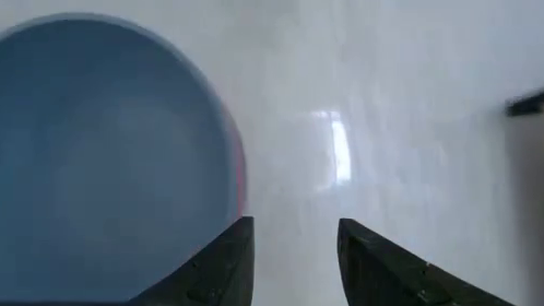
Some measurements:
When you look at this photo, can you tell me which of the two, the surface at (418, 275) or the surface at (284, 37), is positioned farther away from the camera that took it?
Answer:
the surface at (284, 37)
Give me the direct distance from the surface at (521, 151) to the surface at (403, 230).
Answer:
11.7 centimetres
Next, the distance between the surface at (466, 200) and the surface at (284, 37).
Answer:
19.7 centimetres
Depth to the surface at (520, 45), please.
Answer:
30.2 centimetres
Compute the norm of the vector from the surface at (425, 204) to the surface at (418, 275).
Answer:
23.2 centimetres
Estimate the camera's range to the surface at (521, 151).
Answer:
28.8 centimetres
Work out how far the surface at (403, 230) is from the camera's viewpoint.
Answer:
27.5 centimetres
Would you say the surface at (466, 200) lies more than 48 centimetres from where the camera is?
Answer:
no
